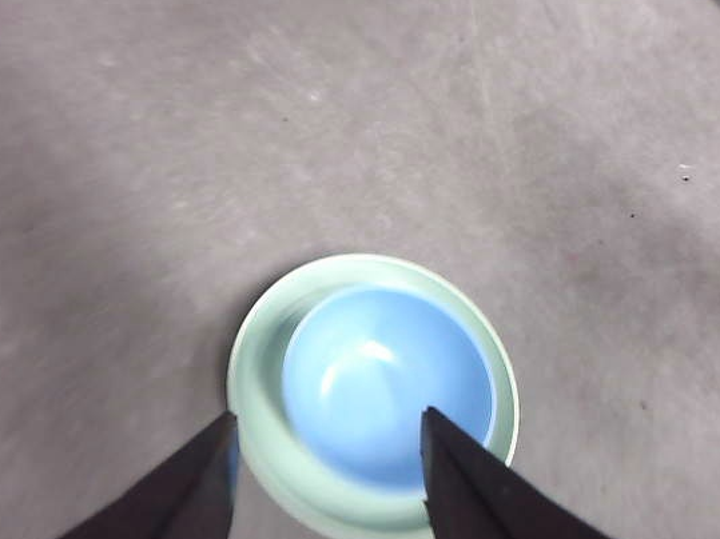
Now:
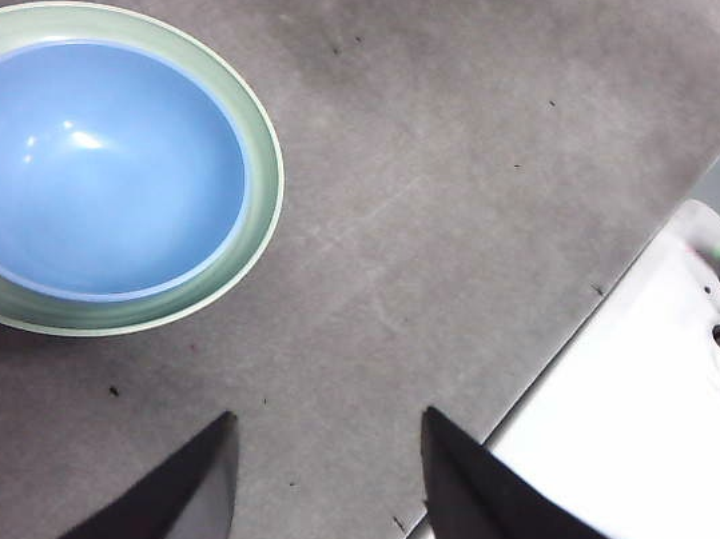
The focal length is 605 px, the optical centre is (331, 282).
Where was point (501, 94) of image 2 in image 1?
[587, 401]
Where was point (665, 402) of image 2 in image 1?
out of view
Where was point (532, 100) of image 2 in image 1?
[620, 406]
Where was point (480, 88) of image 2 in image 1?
[564, 397]
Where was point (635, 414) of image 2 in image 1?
out of view
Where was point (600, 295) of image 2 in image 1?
out of view
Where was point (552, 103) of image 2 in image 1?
[643, 407]
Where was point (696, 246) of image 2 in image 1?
out of view
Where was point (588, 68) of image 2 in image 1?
[684, 359]
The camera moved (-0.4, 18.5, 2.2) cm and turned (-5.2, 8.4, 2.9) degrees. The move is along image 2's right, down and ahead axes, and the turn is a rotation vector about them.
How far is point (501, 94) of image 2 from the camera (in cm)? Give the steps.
Same point in image 1: (587, 401)
Lens distortion: small
Without the rotation = (587, 401) rotated by (5.2, -8.4, -2.9) degrees = (489, 330)
Disparity in y = 330 - 94 = 236 px
Pixels from centre = 330 - 282 = 48 px
Depth = (focal length * move down - pixels from centre * move ahead) / disparity = (605 * 18.5 - 48 * 2.2) / 236 = (11192.5 - 105.6) / 236 = 11086.9 / 236 = 47.0 cm
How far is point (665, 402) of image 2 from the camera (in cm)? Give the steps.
Same point in image 1: out of view, so can't triangulate
Estimated depth ≈ 40.2 cm
